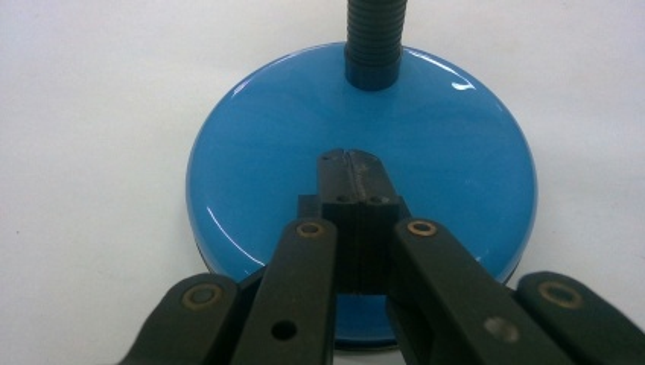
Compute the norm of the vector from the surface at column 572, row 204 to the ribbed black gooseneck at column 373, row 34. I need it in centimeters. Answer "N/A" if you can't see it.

About 11.1 cm.

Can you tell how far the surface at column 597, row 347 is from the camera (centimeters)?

About 4.7 cm.

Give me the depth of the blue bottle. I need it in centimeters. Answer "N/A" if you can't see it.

N/A

